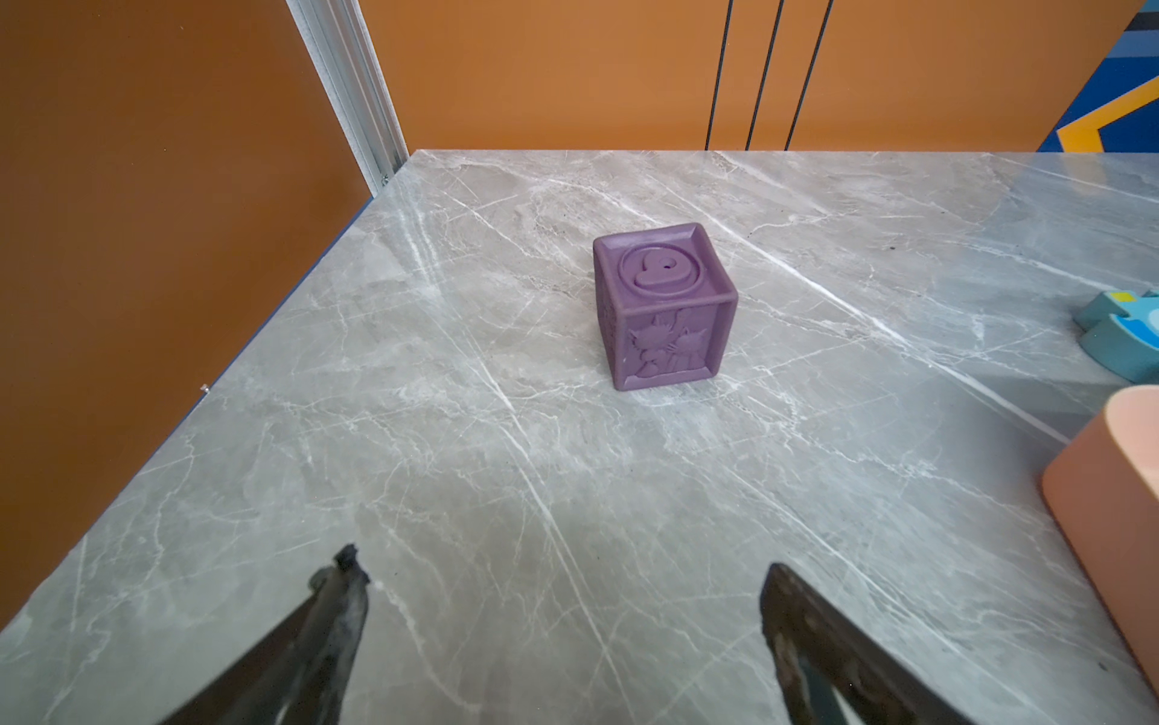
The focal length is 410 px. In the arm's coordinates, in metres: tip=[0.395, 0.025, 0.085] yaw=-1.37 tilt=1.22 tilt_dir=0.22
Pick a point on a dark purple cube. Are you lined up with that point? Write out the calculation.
Dark purple cube: pixel (664, 304)
Spot straight below the gripper: (580, 647)
Offset right in the image ≈ 0.041 m
Offset up in the image ≈ 0.107 m
Image right, in the arm's axes = (cos(yaw), sin(yaw)) = (cos(-1.37), sin(-1.37)) = (0.199, -0.980)
Image up, in the arm's axes = (-sin(yaw), cos(yaw)) = (0.980, 0.199)
Move = offset right × image right + offset up × image up = 0.041 × (0.199, -0.980) + 0.107 × (0.980, 0.199) = (0.113, -0.019) m
New position = tip + move = (0.395, 0.025) + (0.113, -0.019) = (0.508, 0.006) m
Length of the move = √(0.113² + (-0.019)²) = 0.115 m
Lined up (within 0.02 m)? 0.115 ≥ 0.02, so no
